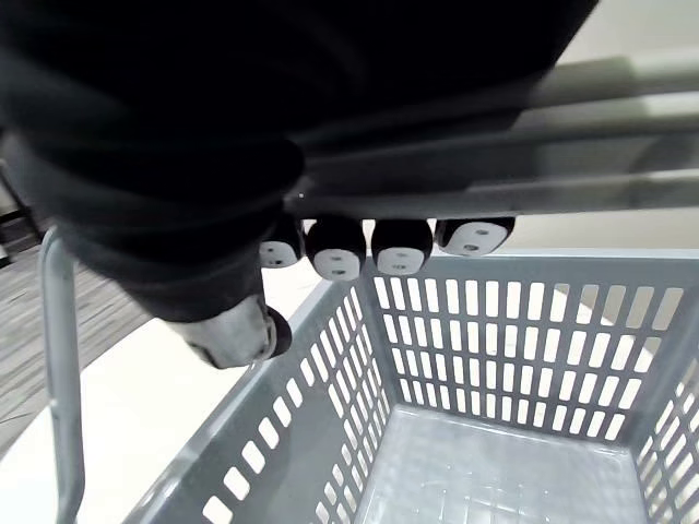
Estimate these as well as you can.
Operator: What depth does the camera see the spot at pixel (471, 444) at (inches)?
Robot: 11.2 inches or so.
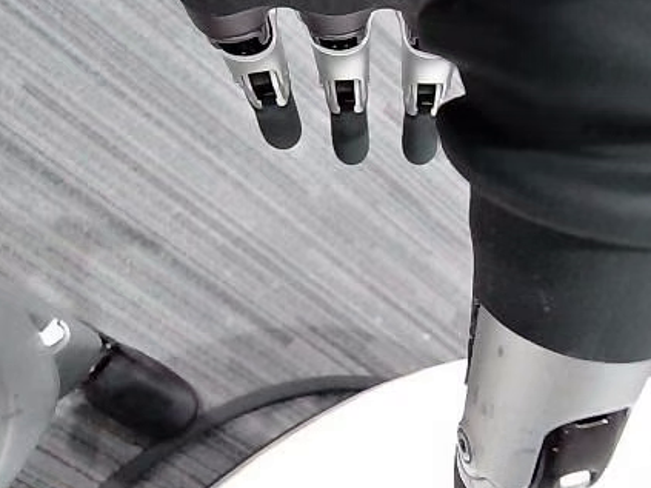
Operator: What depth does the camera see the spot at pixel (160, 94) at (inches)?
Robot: 26.9 inches or so.
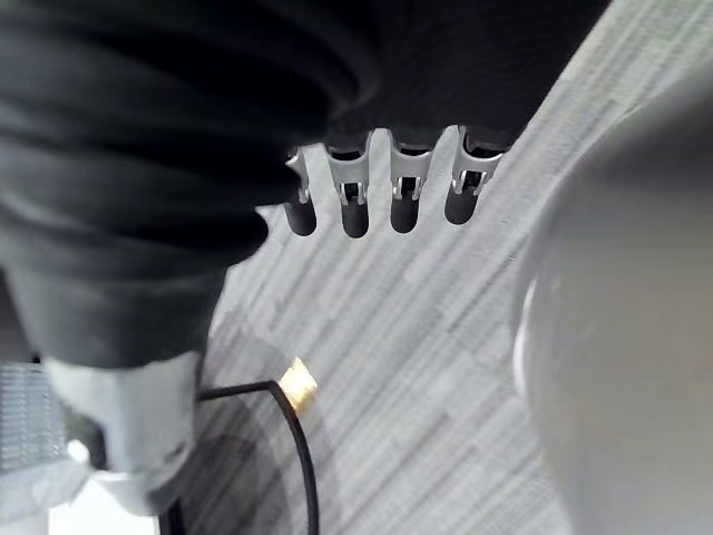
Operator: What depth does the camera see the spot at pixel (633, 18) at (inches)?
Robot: 20.6 inches or so.
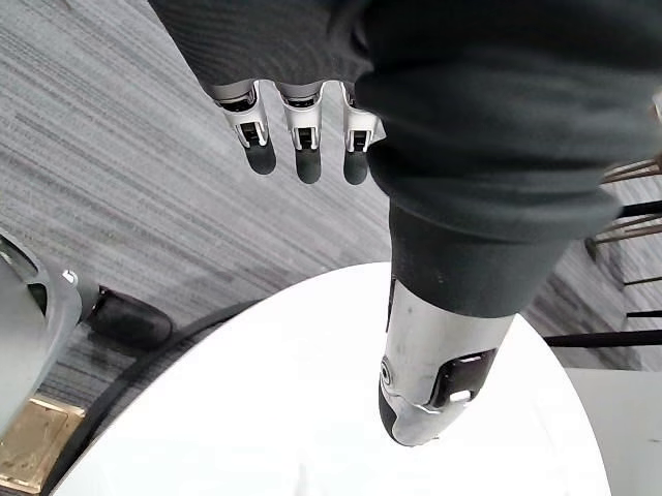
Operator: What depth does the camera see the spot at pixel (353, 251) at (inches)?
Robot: 31.9 inches or so.
